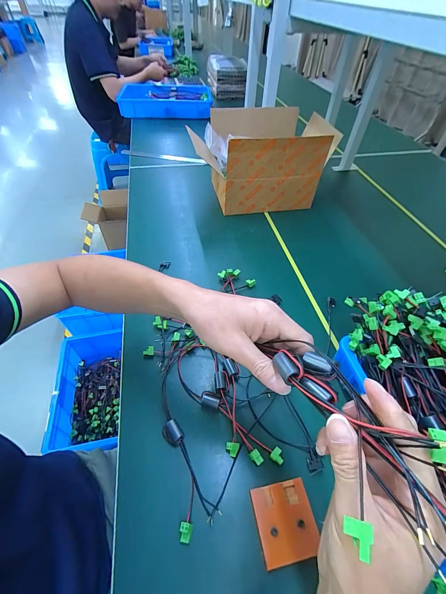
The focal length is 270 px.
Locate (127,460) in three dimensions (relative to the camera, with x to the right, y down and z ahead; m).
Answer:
(-0.145, 0.247, 0.406)

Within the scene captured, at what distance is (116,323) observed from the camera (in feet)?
3.790

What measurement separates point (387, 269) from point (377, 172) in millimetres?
628

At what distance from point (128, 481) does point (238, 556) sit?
0.176 metres

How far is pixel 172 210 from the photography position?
79.0 centimetres

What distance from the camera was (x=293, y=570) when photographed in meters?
0.308

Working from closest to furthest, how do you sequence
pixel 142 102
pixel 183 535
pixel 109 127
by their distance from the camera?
pixel 183 535 < pixel 142 102 < pixel 109 127

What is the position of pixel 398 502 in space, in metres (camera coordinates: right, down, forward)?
(0.114, 0.134, 0.175)

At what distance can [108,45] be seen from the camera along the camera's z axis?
5.246 feet

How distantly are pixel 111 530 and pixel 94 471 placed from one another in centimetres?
9.4

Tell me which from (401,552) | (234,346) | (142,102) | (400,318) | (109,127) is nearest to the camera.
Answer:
(401,552)

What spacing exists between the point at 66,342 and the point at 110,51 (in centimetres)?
177.5

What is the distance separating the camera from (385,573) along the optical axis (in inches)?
6.20

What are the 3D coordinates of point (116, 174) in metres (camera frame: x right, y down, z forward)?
(-0.869, -0.998, 2.188)

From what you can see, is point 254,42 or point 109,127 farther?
point 109,127

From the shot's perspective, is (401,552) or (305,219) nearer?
(401,552)

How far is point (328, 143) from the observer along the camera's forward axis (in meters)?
0.662

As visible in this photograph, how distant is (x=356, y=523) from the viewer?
6.16 inches

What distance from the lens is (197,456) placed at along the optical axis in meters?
0.391

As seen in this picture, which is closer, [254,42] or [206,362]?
[206,362]

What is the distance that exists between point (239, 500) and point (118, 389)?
32.17 inches

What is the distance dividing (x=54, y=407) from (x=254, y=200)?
3.221ft

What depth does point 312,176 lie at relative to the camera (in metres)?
0.722
